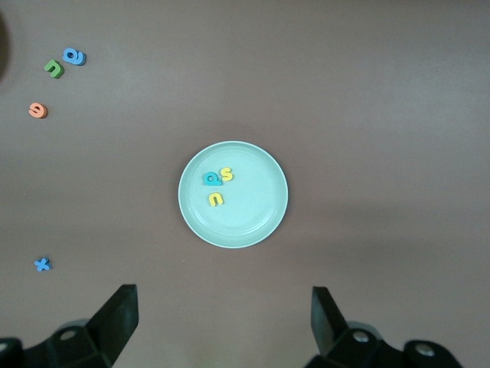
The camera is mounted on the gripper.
How far across, left or right, is the green plate at pixel 253,222 from the jaws (cm)? Number only. Use signs: + is right.
Answer: +2.6
How far in front of the end effector tip, along its axis, is the green plate at pixel 253,222 (cm)? Number only.
Answer: 39.8
